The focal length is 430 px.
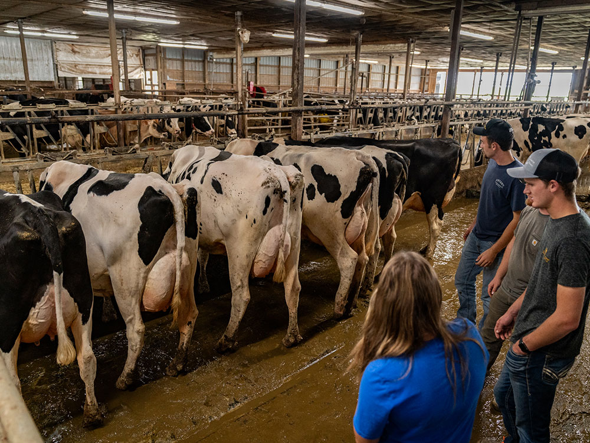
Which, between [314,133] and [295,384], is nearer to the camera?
[295,384]

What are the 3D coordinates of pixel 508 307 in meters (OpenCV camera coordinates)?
(1.47, 0.59, 2.93)

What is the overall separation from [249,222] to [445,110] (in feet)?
26.8

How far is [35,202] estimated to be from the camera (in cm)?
291

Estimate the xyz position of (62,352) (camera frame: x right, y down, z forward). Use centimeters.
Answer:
(-153, 86, 280)

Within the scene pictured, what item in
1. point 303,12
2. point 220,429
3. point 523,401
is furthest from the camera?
point 303,12

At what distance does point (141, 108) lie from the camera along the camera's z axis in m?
12.4

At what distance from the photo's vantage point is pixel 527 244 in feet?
8.70

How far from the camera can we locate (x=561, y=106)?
1844 cm

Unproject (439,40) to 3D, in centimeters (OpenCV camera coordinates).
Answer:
(605, -759, 1789)

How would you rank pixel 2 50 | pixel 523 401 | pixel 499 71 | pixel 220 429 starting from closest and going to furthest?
pixel 523 401 → pixel 220 429 → pixel 2 50 → pixel 499 71

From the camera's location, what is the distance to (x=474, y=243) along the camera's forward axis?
3.83 meters

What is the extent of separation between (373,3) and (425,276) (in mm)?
10316

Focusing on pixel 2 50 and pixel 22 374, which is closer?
pixel 22 374

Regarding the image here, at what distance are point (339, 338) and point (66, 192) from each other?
291cm

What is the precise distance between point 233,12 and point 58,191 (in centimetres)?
968

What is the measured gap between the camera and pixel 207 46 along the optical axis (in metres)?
22.3

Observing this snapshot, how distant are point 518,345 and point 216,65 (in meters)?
26.6

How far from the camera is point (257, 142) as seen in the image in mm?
5672

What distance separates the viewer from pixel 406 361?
141cm

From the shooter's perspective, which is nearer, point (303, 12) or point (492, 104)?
point (303, 12)

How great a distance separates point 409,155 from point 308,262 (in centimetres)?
222

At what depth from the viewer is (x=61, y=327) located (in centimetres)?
276
